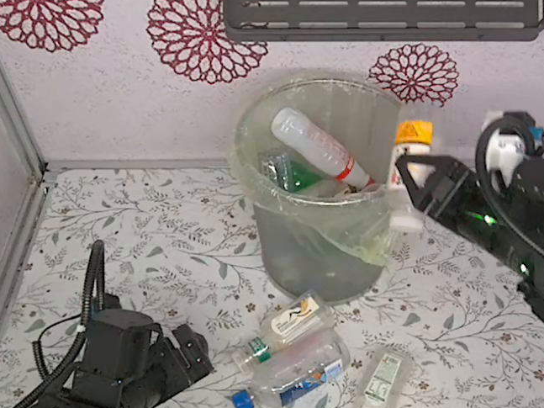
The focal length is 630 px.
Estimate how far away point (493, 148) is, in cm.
66.6
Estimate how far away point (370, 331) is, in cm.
100.4
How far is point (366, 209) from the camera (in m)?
0.807
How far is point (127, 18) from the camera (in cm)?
103.3
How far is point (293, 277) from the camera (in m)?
1.031
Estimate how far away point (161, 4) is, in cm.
102.0
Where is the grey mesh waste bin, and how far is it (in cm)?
(309, 266), 103.3 cm
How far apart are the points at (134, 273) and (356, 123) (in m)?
0.459
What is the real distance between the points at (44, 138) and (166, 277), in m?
0.412
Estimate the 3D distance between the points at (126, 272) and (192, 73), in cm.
37.3
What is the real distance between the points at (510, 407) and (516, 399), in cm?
1.6
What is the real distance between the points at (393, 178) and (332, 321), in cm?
35.5
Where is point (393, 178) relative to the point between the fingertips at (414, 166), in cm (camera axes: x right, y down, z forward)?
-2.8, 1.5, -2.0
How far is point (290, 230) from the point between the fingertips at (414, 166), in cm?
23.3
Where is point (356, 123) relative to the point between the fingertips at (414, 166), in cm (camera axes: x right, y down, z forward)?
-4.8, -9.1, 24.5
